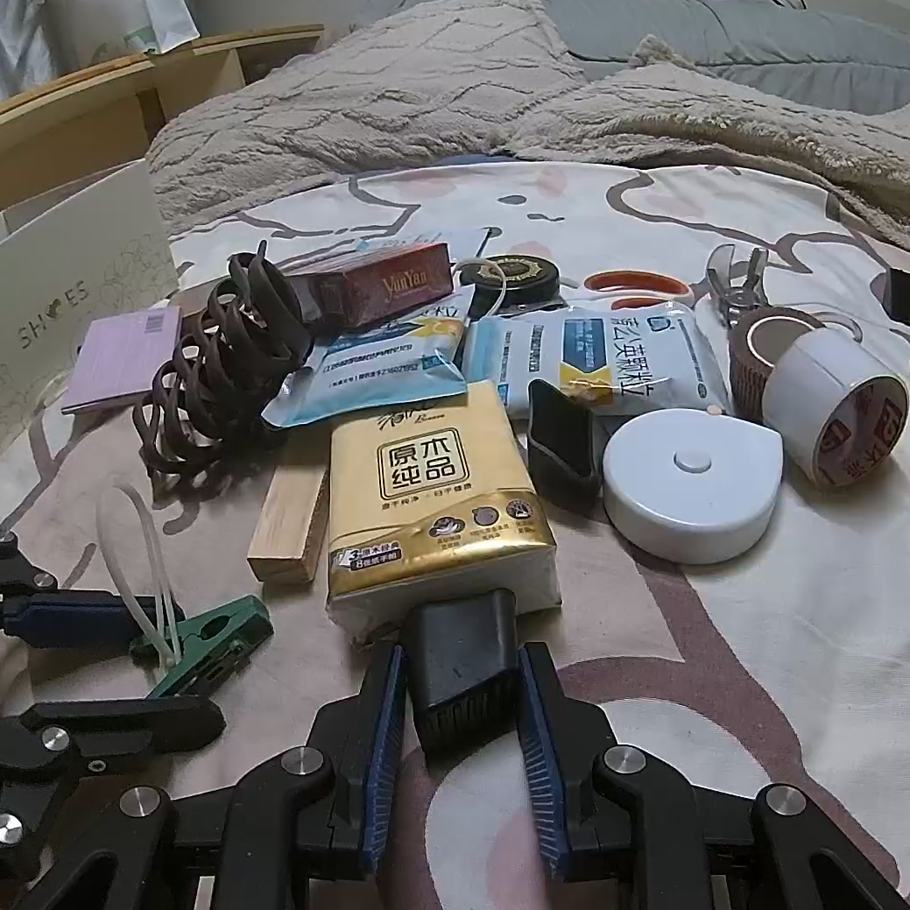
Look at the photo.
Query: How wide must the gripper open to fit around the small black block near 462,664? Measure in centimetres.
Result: I'd estimate 2.3 centimetres.
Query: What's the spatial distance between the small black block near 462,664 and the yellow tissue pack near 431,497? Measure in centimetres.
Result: The distance is about 4.1 centimetres.
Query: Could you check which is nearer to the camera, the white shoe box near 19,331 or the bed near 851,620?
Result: Looks like the bed.
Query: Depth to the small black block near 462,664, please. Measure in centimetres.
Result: Approximately 10.5 centimetres.
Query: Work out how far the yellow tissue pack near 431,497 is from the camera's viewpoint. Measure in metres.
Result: Around 0.127 metres.
